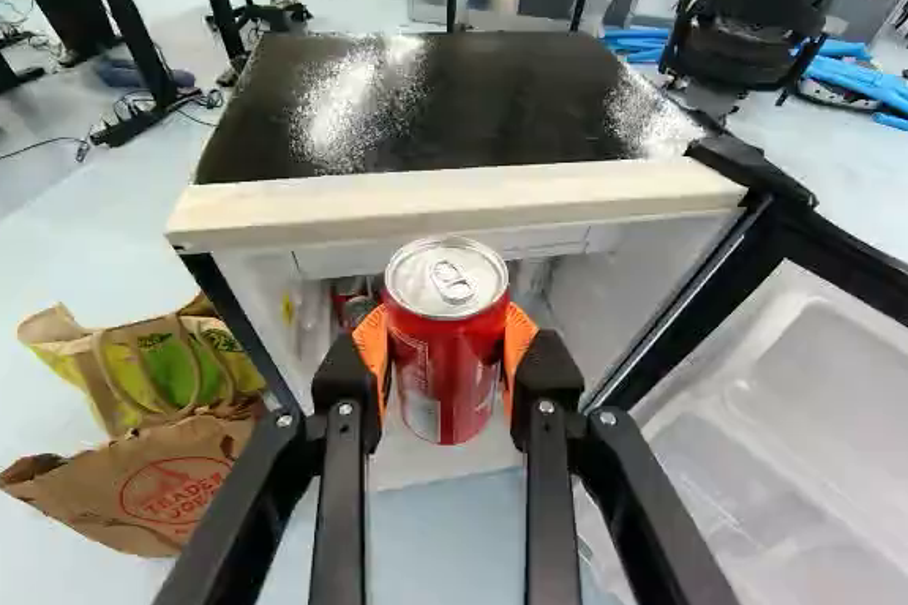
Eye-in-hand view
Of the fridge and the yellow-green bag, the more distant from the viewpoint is the yellow-green bag.
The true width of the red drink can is 1.9 inches.
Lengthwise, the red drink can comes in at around 4.3 inches.
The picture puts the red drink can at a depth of 6.3 inches.
